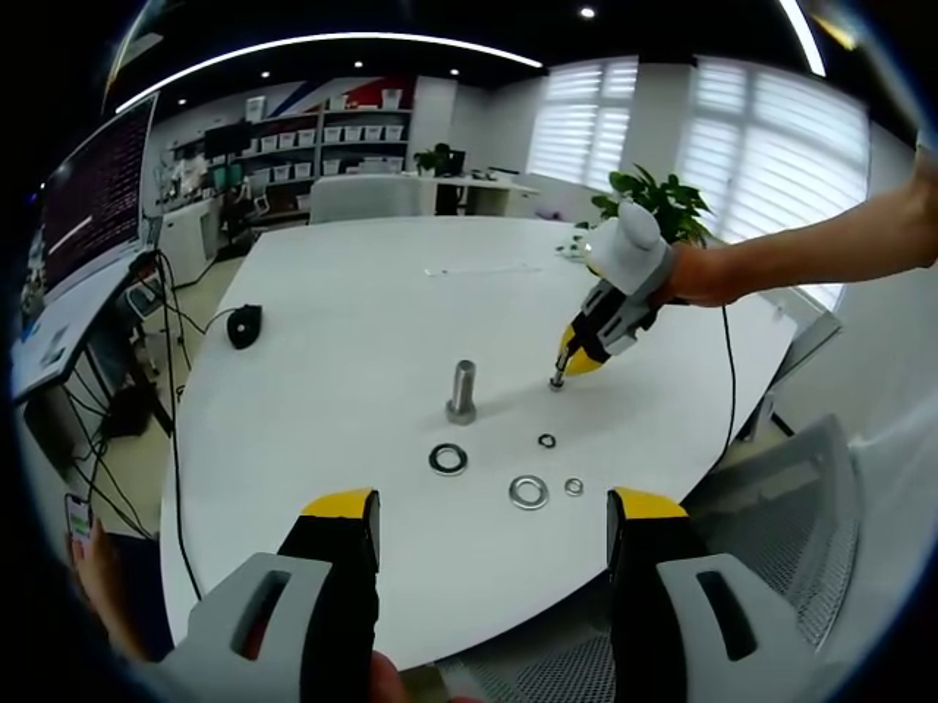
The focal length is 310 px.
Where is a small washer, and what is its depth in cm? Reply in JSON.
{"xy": [441, 450], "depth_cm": 28.9}
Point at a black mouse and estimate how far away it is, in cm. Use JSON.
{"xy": [245, 318], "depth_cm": 36.9}
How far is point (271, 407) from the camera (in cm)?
28.9
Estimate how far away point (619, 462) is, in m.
0.30
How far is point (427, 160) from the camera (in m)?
2.69
